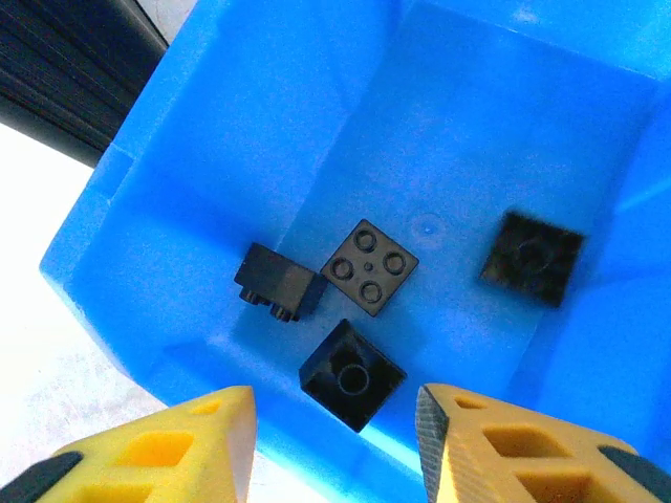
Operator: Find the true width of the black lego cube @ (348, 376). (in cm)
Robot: 3.0
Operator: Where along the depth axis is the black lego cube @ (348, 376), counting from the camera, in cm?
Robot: 13.8
